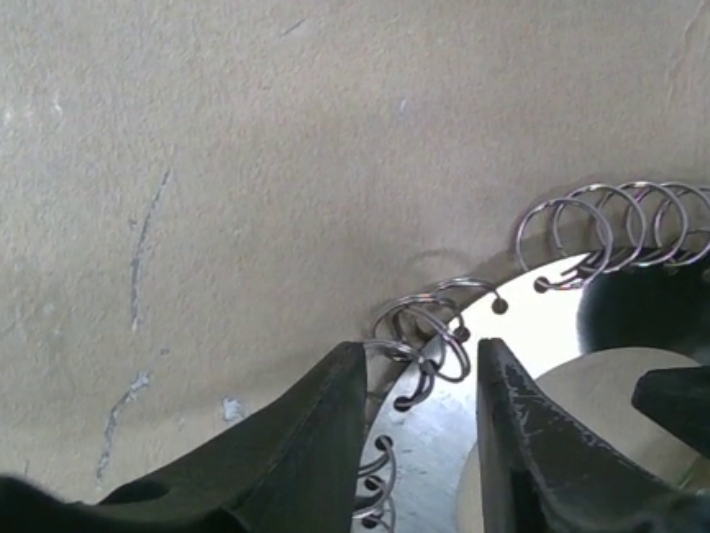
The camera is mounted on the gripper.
nearer of the spot at (158, 486) and the spot at (299, 328): the spot at (158, 486)
depth of the spot at (163, 40): 14.8 centimeters
measured depth of the spot at (445, 456): 18.1 centimeters
d(the spot at (158, 486), the spot at (299, 328)): 9.4 centimeters
the spot at (284, 341) observed depth: 17.0 centimeters
